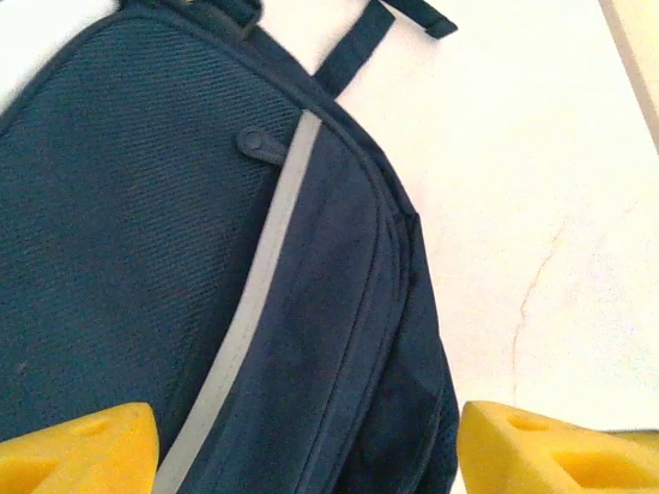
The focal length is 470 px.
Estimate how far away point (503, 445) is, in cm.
7.4
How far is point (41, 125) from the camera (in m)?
0.173
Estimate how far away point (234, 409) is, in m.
0.178
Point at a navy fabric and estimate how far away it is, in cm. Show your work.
Location: (356, 47)
Opposite edges: (342, 39), (369, 59)
Apparent size = √((369 − 342)² + (59 − 39)²) = 34 px
Physical size ≈ 2.5 cm
Distance from the camera = focal length × physical size ÷ apparent size = 470 × 2.5 ÷ 34 = 34.6 cm
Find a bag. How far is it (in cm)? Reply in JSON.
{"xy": [175, 233], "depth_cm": 18.3}
